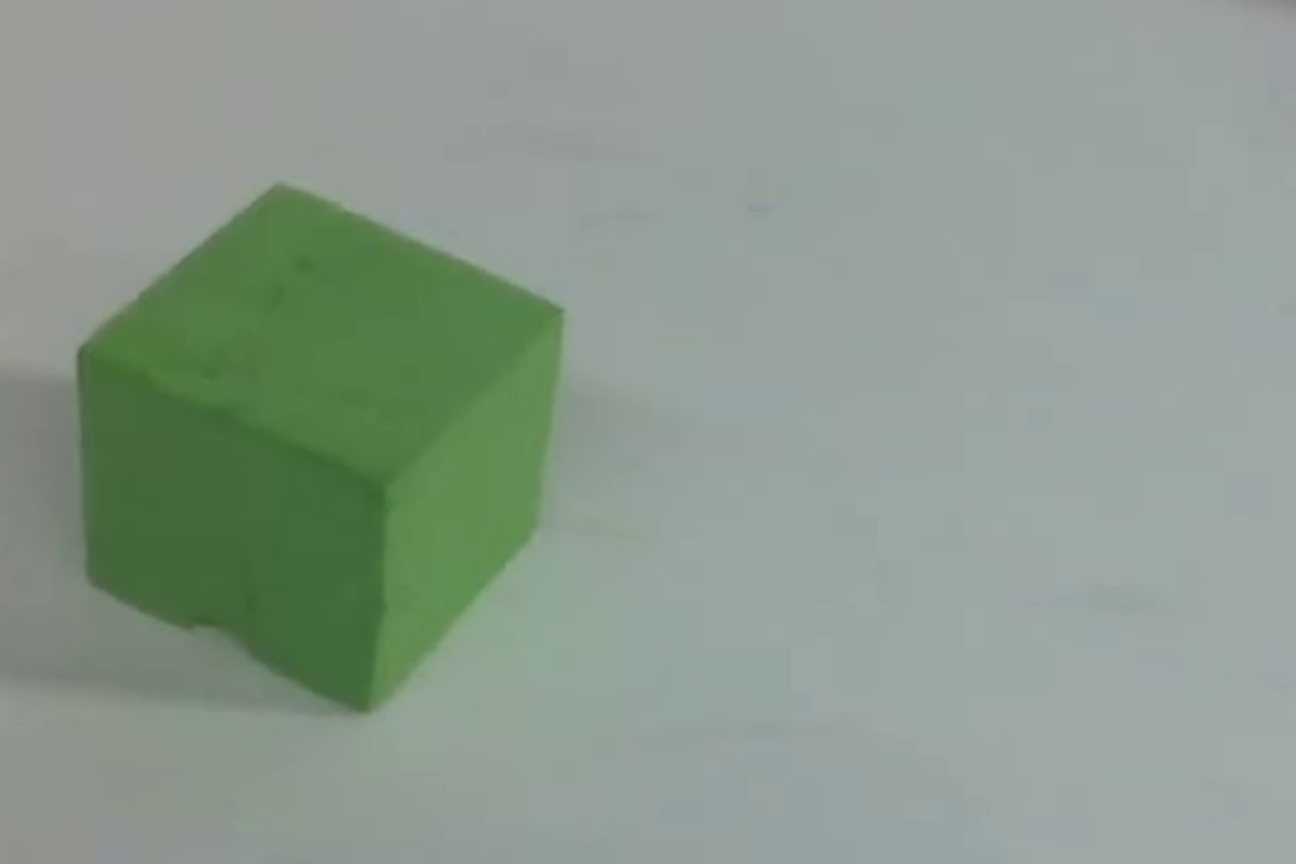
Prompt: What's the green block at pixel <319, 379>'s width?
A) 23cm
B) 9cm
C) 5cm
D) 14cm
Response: C)

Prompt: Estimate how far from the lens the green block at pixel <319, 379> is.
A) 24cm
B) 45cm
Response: A)

